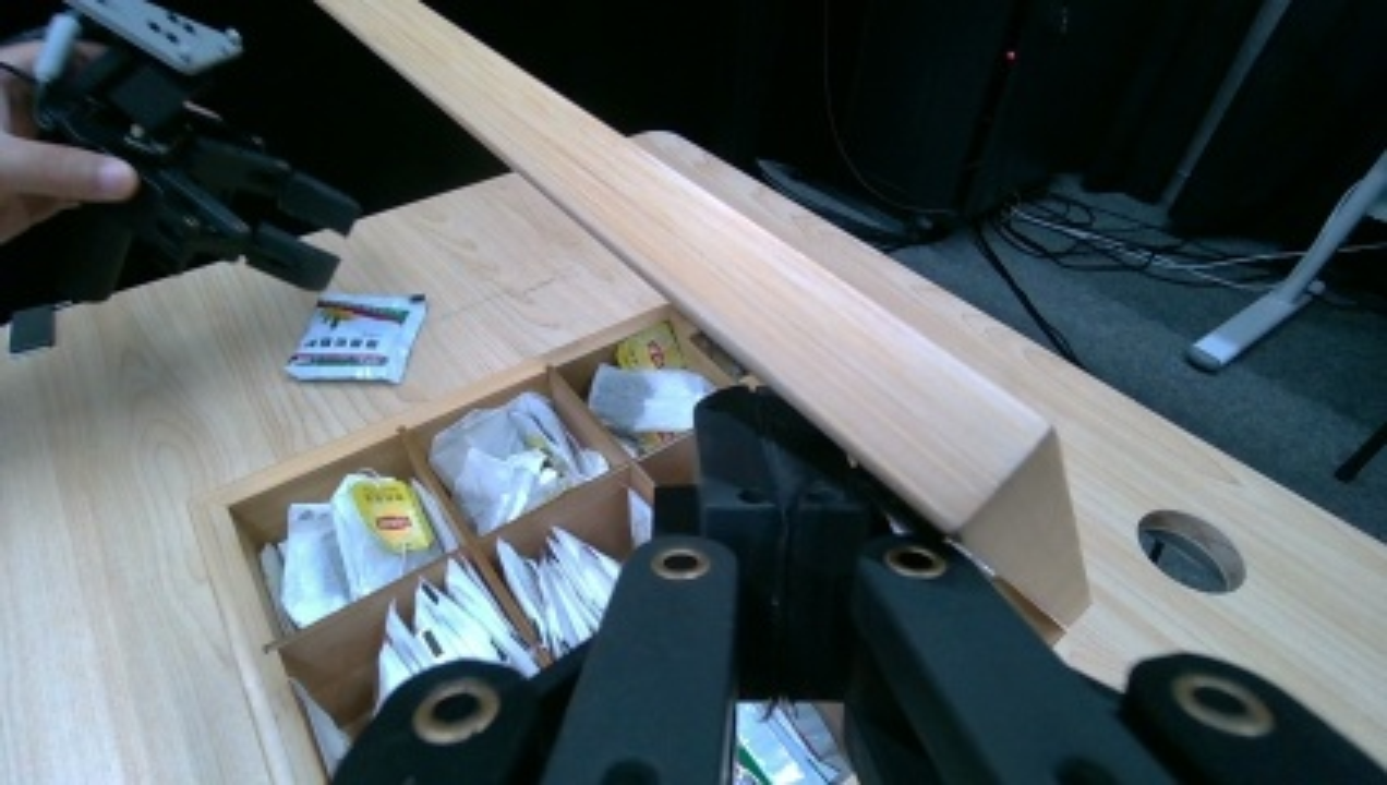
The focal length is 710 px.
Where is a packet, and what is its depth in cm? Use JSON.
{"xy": [364, 325], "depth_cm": 44.2}
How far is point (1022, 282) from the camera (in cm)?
168.2
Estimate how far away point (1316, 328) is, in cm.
159.5
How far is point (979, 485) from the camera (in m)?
0.07
